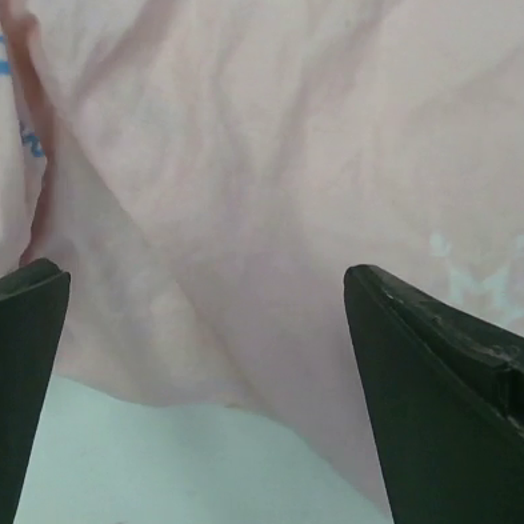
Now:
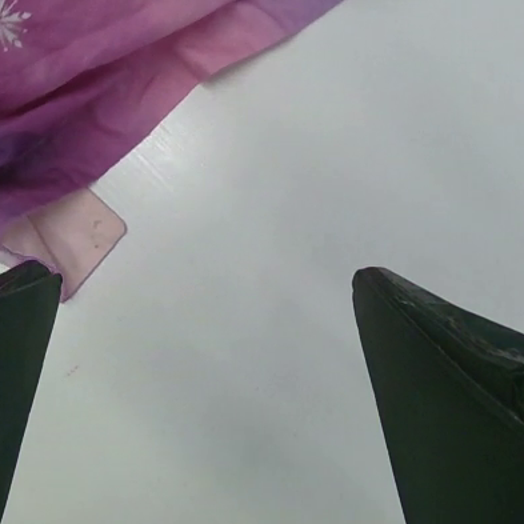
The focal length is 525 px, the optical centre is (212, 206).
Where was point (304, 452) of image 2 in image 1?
out of view
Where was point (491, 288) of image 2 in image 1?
out of view
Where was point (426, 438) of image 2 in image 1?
on the gripper
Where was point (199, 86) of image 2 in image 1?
hidden
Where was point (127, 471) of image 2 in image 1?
out of view
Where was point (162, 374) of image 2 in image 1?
out of view
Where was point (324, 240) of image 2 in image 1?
hidden
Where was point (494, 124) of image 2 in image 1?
out of view
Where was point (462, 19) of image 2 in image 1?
out of view
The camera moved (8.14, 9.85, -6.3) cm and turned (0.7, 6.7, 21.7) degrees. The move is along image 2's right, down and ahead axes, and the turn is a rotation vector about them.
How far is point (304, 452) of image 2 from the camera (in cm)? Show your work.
Same point in image 1: out of view, so can't triangulate
Depth by eye: about 39.1 cm
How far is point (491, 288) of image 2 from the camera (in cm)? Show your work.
Same point in image 1: out of view, so can't triangulate
Depth by eye: about 40.2 cm
